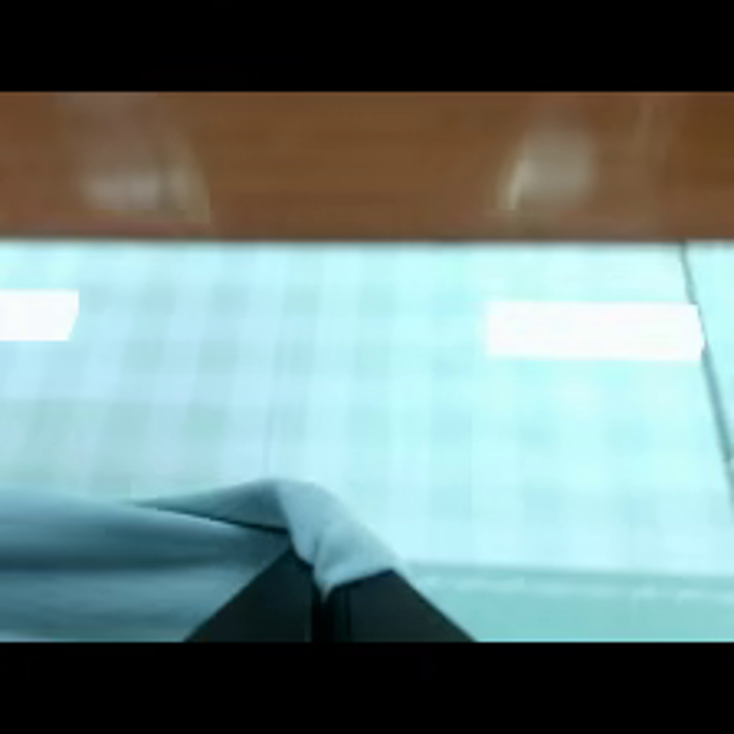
From the lens, point column 355, row 280 is about 80 cm away.
Measured point to point, point column 198, row 244 and point column 696, row 388 are 53 cm apart.
Out of point column 696, row 388 and point column 581, row 221, the one further from the camera is point column 581, row 221.
Point column 650, row 214 lies at roughly 82 cm from the camera.
Of point column 355, row 430 and point column 198, row 244, the one nearer the lens is point column 355, row 430.
